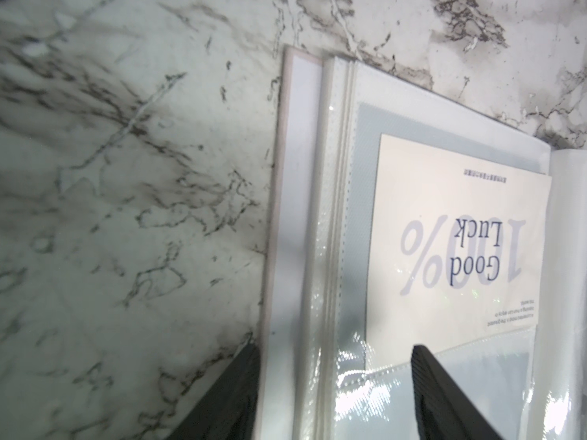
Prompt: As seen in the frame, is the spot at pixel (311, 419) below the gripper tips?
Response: Yes

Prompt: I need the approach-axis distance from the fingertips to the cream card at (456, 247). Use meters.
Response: 0.046

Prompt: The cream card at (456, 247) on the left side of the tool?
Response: No

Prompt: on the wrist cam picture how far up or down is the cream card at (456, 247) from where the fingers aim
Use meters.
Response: up: 0.013

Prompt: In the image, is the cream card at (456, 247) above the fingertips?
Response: Yes

